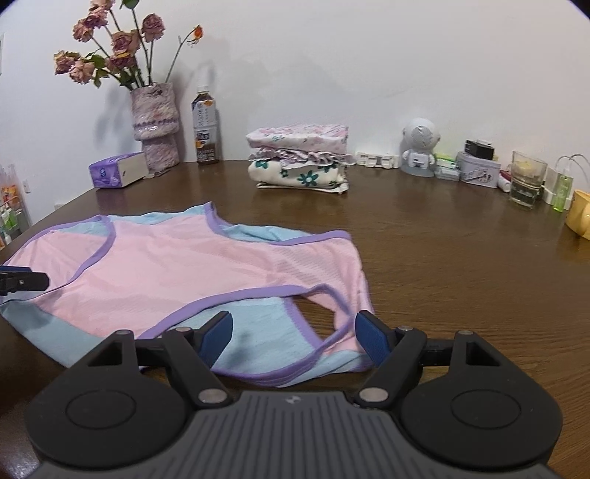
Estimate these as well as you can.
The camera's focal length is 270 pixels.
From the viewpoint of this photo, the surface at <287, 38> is 0.537 metres away.
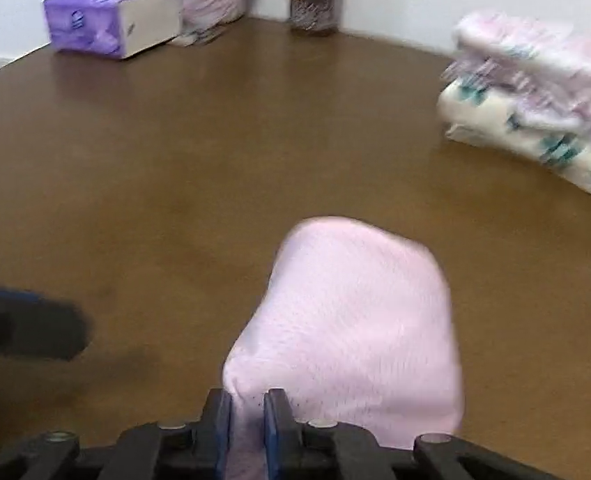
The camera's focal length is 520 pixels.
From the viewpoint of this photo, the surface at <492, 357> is 0.249 metres away.
